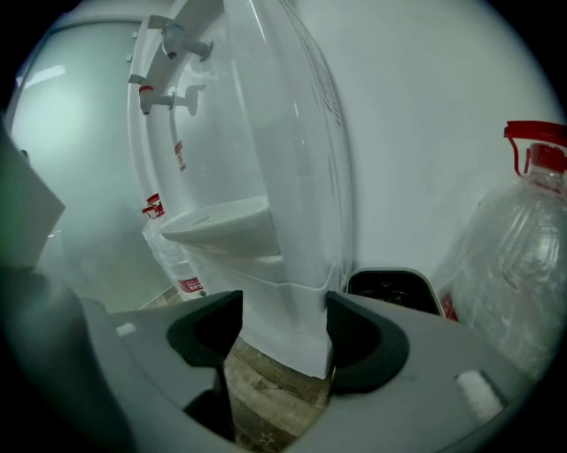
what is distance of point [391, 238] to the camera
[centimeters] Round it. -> Its depth is about 28 centimetres.
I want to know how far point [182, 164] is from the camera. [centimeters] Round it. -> 17 centimetres or so.
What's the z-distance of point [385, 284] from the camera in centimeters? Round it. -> It's 27 centimetres away.
